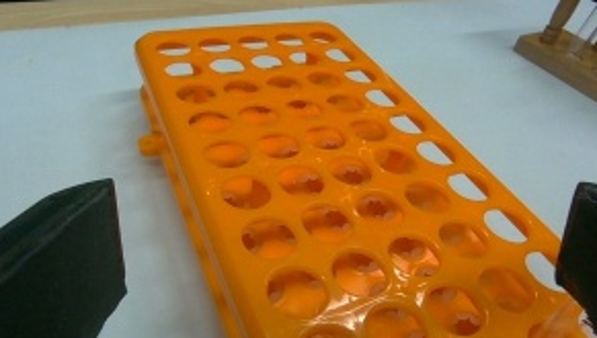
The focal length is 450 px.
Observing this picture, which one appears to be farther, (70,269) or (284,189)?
(284,189)

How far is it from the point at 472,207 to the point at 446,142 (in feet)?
0.138

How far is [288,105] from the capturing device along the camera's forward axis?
0.214 metres

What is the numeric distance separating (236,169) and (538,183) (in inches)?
7.83

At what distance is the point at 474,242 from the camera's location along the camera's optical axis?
0.537ft

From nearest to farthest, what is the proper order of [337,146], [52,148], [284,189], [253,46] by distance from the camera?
[284,189] → [337,146] → [52,148] → [253,46]

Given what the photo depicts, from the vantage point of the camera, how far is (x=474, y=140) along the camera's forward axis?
299 millimetres

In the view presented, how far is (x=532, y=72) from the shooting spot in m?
0.387

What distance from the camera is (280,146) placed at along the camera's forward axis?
19.5 cm

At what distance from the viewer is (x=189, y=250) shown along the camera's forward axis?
0.658 ft

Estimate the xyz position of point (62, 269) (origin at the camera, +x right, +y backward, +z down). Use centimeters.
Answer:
(-3.7, -6.9, 1.6)

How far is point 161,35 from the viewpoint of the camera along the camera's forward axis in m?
0.243

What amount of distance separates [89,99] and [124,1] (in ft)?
0.662

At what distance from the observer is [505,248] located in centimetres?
16.1

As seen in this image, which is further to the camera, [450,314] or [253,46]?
[253,46]

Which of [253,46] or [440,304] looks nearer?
[440,304]

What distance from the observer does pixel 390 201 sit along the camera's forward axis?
173mm

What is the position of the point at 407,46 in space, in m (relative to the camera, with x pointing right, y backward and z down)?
(0.095, -0.393, -0.108)

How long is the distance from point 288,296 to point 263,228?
28 mm

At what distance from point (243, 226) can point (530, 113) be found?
0.273 metres

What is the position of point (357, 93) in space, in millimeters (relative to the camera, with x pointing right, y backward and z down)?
(30, -228, -38)

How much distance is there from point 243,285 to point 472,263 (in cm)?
8.0

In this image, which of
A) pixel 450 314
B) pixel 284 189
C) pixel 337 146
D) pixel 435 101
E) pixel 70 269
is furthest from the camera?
pixel 435 101
